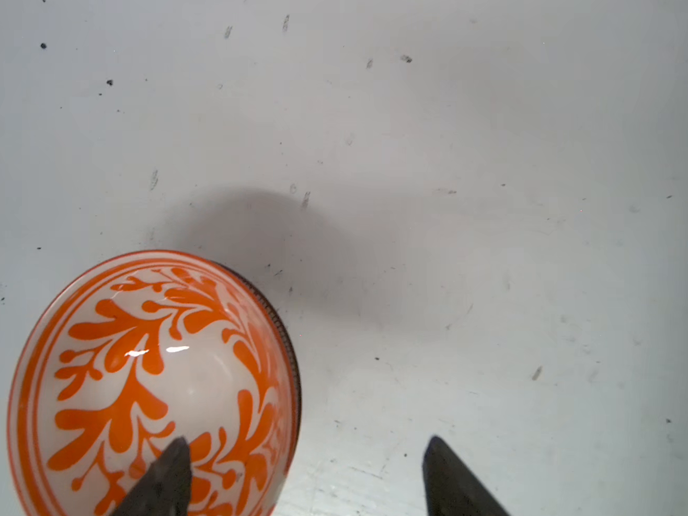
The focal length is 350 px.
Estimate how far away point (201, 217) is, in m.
0.220
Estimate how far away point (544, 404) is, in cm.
19.0
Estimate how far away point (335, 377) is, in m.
0.200
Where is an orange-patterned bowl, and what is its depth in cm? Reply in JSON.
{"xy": [158, 356], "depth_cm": 19.0}
